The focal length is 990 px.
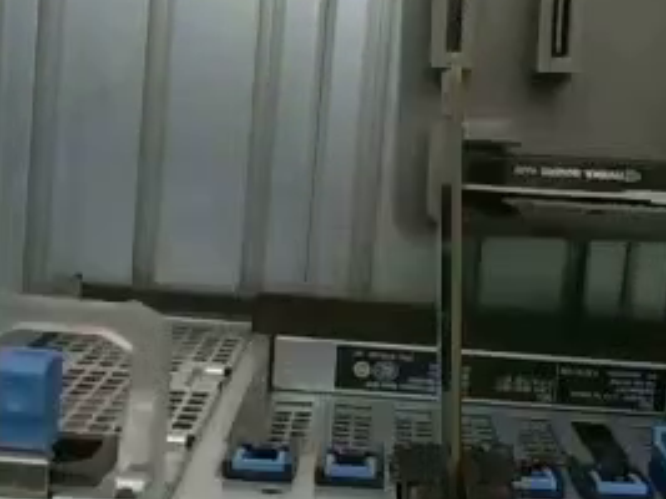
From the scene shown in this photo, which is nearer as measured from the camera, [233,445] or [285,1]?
[233,445]

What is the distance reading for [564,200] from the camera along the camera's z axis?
276 millimetres

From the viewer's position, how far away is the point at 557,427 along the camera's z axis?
32.5 centimetres

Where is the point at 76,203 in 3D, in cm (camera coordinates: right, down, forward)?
(-9.2, -1.7, 36.4)

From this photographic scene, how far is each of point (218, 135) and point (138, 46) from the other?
0.140 feet

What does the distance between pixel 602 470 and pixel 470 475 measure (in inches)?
3.97

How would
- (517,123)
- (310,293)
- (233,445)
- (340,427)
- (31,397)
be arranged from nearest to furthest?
1. (31,397)
2. (233,445)
3. (340,427)
4. (517,123)
5. (310,293)

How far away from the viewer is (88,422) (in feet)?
0.78

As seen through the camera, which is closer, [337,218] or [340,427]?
[340,427]

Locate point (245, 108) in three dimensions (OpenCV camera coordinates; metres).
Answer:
(-0.031, -0.051, 0.356)

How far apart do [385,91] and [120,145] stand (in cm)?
9.8

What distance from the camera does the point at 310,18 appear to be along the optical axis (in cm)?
35.0

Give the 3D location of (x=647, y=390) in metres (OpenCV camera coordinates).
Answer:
(0.113, 0.050, 0.348)

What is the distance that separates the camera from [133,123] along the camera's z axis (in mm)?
358

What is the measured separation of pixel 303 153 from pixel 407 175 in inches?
1.53

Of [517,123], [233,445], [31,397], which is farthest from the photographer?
[517,123]

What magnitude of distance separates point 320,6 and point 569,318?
0.479ft

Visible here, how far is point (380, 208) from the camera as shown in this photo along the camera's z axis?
35.9cm

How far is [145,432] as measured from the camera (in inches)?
8.92

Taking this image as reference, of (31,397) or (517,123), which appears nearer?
(31,397)

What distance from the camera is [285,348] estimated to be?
353 millimetres

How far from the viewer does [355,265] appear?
1.191 feet

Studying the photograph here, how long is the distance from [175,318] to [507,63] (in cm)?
14.8
